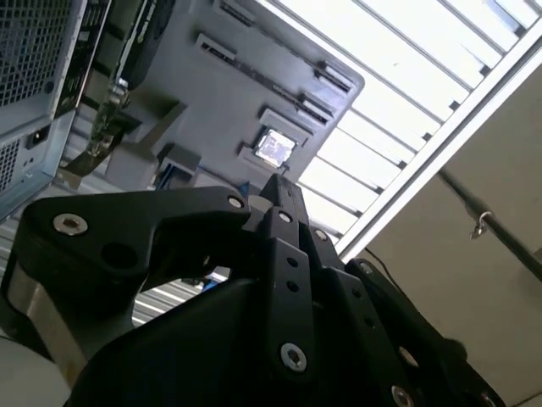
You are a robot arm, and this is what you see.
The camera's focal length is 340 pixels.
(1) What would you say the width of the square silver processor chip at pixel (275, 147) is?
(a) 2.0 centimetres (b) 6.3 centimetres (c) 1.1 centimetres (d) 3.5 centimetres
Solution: (d)
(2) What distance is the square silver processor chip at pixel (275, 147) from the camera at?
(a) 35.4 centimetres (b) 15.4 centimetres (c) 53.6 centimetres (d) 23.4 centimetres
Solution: (a)
